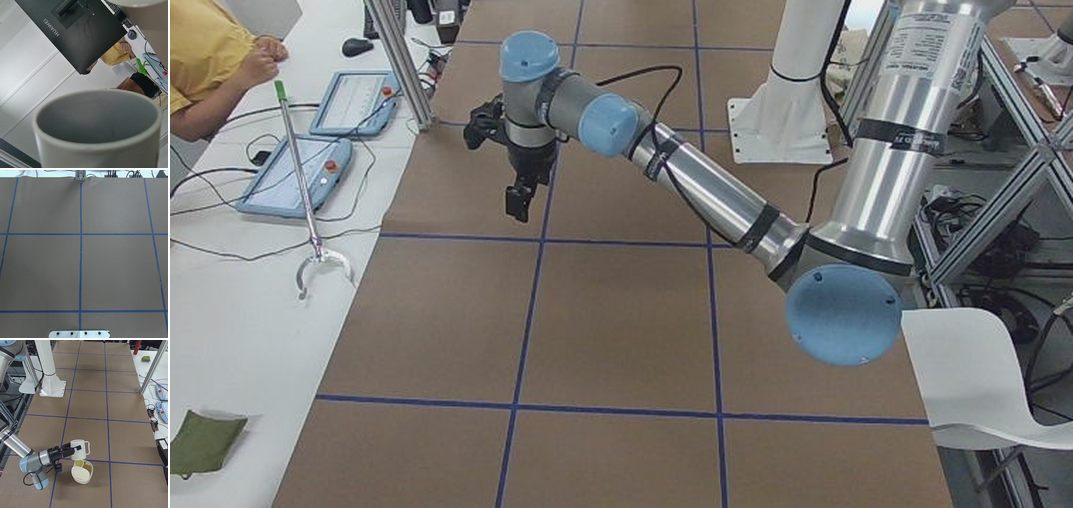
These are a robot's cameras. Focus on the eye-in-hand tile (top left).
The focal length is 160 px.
how far away is the black monitor at 75,31 from the camera in this shot
Measure in cm. 79.8 centimetres
Find the depth of the surface at 92,106. Measure in cm. 15.3 centimetres
what is distance of the surface at 15,82 to the camera
Measure in cm. 265.6 centimetres
How far away from the viewer does the surface at 104,131 sit, in cm? 15.4 centimetres
the camera and the surface at 50,77 less than 100 centimetres apart? no
Find the distance between the surface at 100,37 and the camera. Measure in cm. 79.7 centimetres
